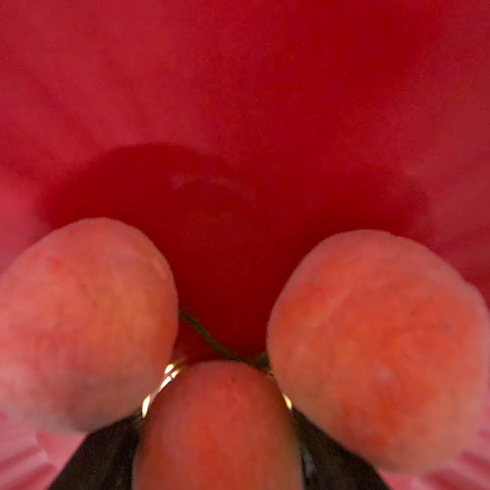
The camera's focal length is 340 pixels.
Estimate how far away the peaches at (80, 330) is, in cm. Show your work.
Physical span: about 3.7 cm
Edge pixels: (13, 261), (145, 396)
Span in pixels = sqrt((145 - 13)^2 + (396 - 261)^2) = 189 px
Distance = focal length * physical span / span in pixels = 340 * 3.7 / 189 = 6.7 cm
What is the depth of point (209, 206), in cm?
8.2
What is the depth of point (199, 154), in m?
0.07
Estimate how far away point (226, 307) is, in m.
0.10
